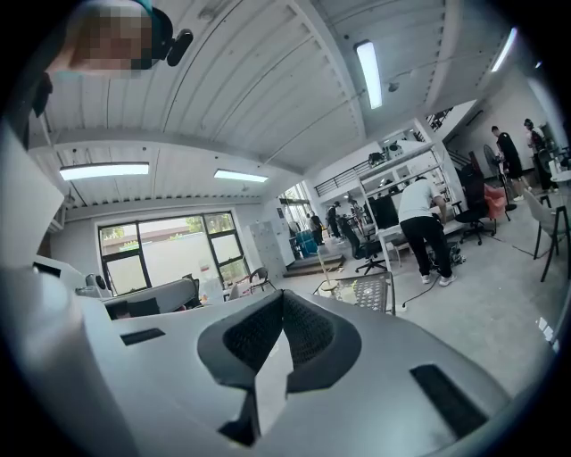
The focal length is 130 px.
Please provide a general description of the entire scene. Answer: The photo shows a spacious indoor workspace with a ribbed white ceiling, a pale floor and large dark-framed windows, seen through a fisheye lens. Several people are present, including one in a white top who is bending over beside a metal frame. Chairs and assorted equipment are spread around the room, and dark gripper jaws appear in the foreground.
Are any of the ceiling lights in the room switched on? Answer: Yes, they are lit.
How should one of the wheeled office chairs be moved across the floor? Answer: Roll it slowly by its backrest.
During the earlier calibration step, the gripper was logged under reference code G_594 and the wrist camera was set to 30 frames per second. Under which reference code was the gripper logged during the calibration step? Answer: The gripper was logged under reference code G_594.
pixel (168, 238) further than 500 cm from cam Answer: no
